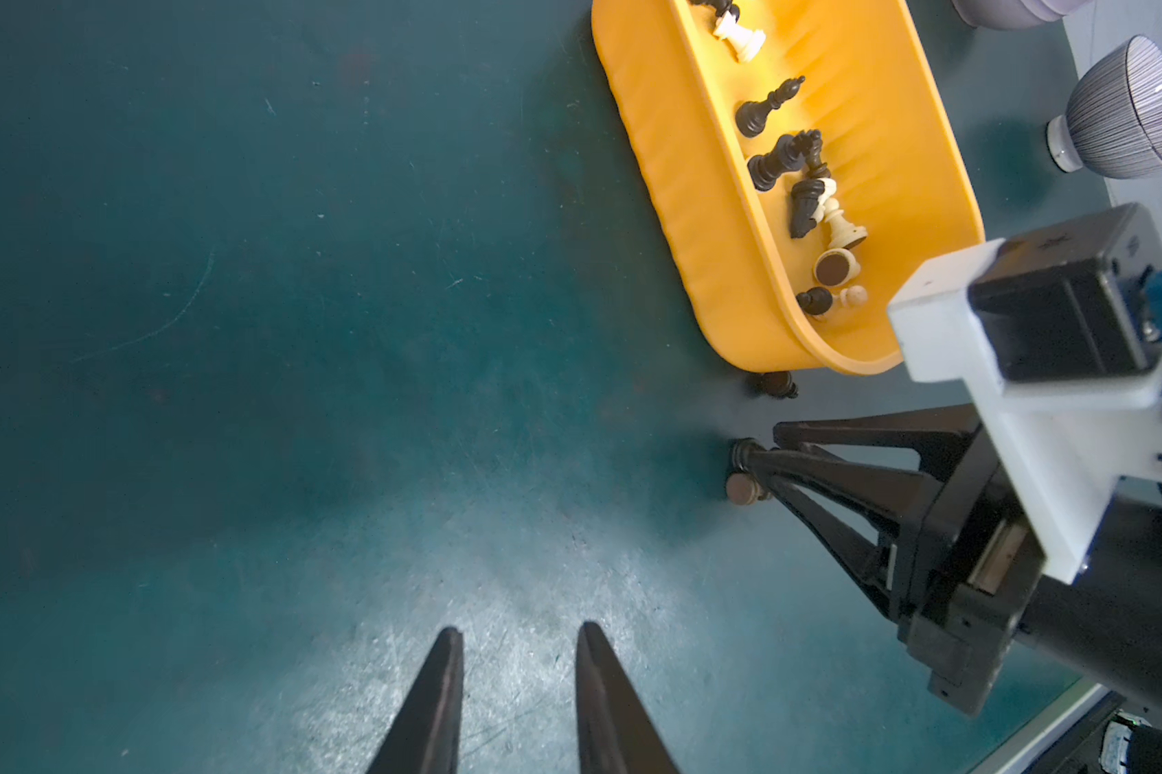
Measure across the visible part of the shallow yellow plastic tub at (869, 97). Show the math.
True size ≈ 16.5 cm
Opposite edges: (658, 214), (943, 111)
Size in pixels = sqrt((943 - 658)^2 + (214 - 111)^2) = 303 px
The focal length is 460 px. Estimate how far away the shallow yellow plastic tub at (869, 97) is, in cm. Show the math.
Depth = focal length * true size / size in pixels = 460 * 16.5 / 303 = 25.0 cm
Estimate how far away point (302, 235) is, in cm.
18.5
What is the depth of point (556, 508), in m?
0.210
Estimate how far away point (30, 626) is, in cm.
14.2
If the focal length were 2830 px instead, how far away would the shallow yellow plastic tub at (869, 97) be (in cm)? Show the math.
Depth = focal length * true size / size in pixels = 2830 * 16.5 / 303 = 154.1 cm
